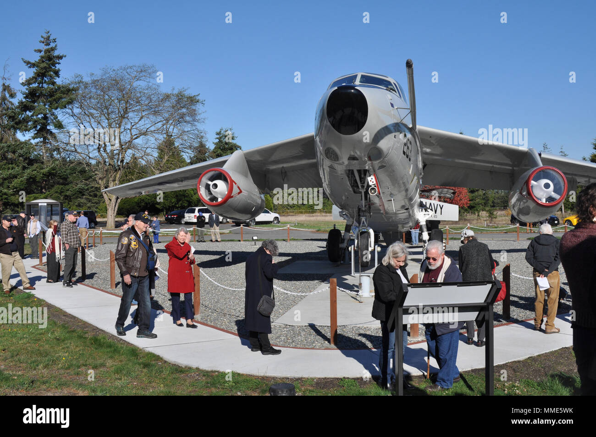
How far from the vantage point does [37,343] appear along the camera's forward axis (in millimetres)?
7227

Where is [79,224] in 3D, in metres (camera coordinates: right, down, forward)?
(-10.51, 0.26, 22.22)

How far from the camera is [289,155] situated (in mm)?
13461

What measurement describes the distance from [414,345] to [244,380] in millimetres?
2834

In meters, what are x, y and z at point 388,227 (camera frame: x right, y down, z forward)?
(2.68, 0.27, 13.72)

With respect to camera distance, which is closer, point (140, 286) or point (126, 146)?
point (140, 286)

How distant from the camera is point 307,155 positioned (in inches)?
533

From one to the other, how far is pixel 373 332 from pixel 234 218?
18.5ft

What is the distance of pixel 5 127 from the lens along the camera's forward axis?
4003cm

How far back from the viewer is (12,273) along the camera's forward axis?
50.1 ft

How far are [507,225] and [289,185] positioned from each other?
3401 cm

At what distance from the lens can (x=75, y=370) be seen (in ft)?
19.5

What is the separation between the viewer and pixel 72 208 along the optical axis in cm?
4850

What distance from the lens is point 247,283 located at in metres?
6.66

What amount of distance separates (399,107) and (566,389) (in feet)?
18.0

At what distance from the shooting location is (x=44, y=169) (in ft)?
117

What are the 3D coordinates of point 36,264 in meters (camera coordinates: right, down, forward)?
(-9.96, 1.77, 17.61)

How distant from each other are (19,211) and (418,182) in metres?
39.4

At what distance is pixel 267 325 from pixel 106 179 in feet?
117

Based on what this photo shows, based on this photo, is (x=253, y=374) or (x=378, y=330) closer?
(x=253, y=374)

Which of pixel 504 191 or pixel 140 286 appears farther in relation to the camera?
pixel 504 191

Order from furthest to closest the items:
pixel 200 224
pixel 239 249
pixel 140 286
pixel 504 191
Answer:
pixel 504 191, pixel 200 224, pixel 239 249, pixel 140 286

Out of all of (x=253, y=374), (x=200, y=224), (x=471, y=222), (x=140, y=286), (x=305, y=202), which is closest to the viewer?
(x=253, y=374)
